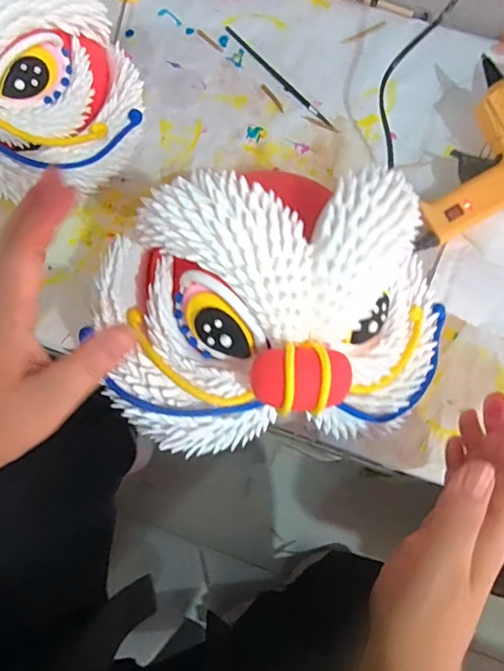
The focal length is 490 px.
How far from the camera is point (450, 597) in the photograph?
23.9 cm

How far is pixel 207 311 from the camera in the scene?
27.2cm

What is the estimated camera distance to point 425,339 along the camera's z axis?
0.34m

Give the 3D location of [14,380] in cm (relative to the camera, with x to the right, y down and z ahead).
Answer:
(-11.2, 2.1, 23.1)

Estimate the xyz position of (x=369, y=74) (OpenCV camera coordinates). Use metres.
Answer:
(0.114, -0.254, 0.470)

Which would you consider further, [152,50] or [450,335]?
[152,50]

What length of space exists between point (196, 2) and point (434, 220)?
33.8 cm

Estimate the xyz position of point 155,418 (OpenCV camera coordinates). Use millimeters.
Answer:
(-59, 50, 302)

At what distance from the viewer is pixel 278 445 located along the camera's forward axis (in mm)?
897

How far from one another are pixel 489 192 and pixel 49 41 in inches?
14.10

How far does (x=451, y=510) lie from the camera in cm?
24.9

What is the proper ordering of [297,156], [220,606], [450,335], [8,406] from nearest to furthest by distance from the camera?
[8,406]
[450,335]
[297,156]
[220,606]

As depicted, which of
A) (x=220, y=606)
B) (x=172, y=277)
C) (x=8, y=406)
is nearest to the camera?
(x=8, y=406)

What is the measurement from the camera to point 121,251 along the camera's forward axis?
32.6 cm

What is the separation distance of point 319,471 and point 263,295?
68.3cm

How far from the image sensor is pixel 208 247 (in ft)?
0.82

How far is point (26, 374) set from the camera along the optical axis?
0.777 ft

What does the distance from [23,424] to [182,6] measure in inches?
18.24

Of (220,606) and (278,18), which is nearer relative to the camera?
(278,18)

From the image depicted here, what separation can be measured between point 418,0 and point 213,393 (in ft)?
1.51

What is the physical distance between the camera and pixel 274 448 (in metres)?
0.90

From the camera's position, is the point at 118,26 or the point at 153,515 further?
the point at 153,515

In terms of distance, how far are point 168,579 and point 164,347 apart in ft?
2.22
